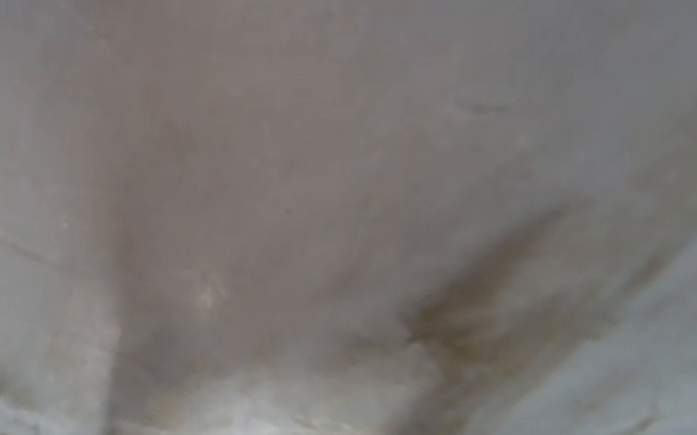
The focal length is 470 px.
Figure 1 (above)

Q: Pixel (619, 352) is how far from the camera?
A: around 79 mm
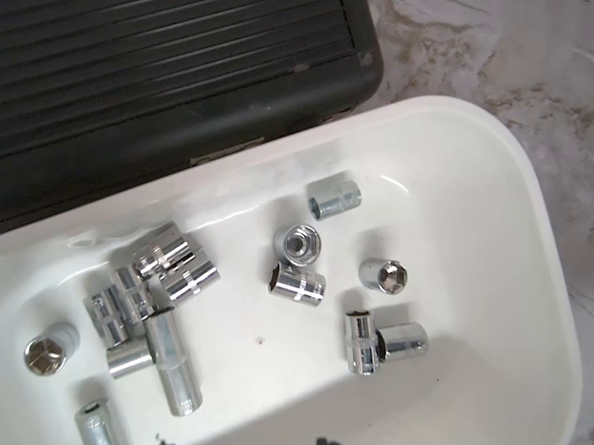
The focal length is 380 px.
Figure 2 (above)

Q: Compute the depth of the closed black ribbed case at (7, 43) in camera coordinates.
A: around 116 mm
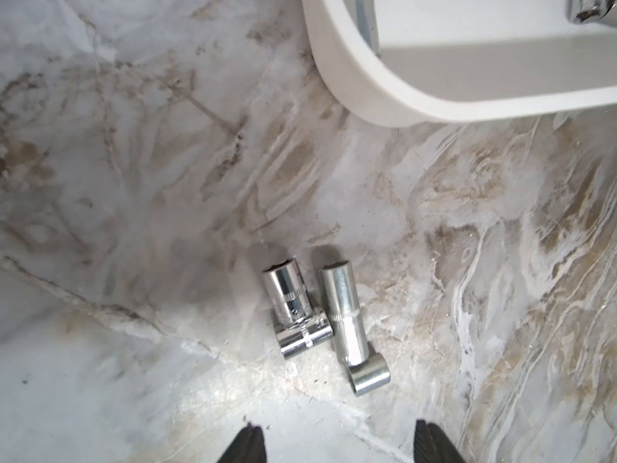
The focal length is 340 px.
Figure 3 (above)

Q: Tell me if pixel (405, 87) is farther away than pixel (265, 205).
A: no
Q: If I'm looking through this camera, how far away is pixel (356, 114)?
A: around 159 mm
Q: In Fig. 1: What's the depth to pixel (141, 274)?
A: around 64 mm
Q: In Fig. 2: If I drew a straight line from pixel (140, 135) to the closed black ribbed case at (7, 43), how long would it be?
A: around 49 mm
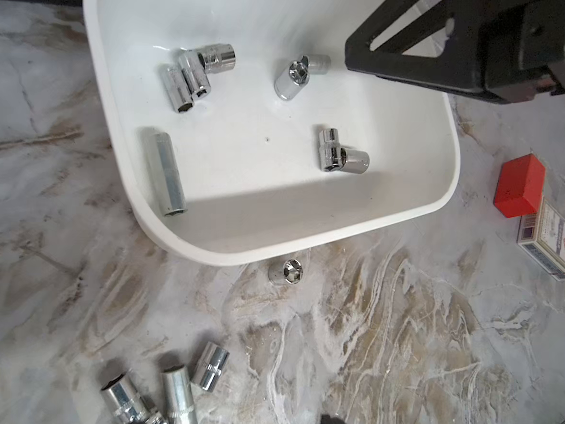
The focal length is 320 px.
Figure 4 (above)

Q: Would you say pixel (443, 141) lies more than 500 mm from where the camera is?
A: no
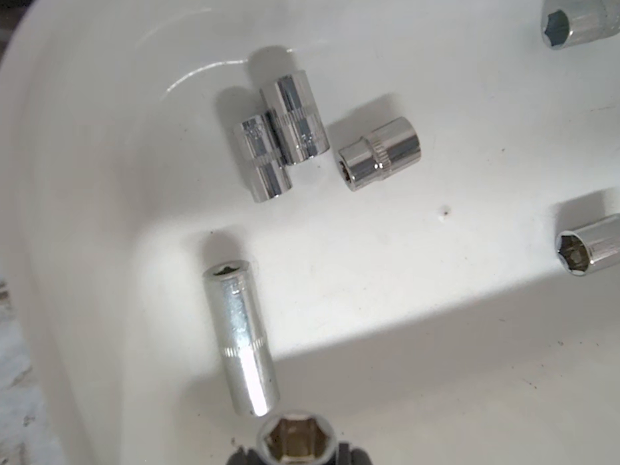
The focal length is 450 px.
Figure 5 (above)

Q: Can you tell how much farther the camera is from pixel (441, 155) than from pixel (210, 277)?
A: around 22 mm
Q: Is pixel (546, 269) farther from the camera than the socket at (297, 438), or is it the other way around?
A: pixel (546, 269)
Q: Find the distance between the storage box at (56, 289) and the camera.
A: around 89 mm
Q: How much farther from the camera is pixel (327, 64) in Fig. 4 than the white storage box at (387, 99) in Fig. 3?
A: 183 mm
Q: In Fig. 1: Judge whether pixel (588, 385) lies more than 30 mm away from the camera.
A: yes
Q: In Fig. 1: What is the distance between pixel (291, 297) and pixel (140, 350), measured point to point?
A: around 26 mm
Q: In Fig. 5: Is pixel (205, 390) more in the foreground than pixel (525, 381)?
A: yes
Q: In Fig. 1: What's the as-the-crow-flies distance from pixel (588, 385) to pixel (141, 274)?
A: around 69 mm
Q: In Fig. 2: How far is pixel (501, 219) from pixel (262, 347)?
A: around 125 mm
